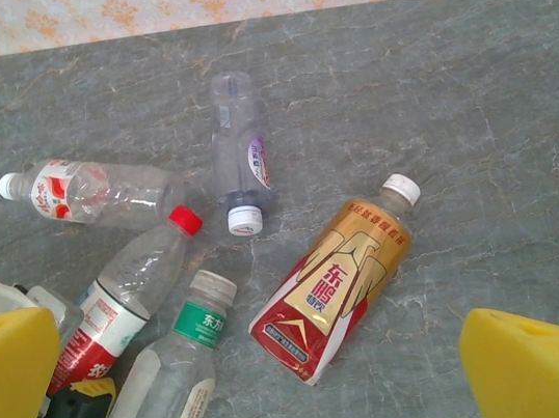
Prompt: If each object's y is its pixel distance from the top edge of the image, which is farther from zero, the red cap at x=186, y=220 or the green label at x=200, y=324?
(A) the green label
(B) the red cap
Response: (A) the green label

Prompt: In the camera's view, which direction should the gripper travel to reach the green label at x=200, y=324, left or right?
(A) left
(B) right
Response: (A) left

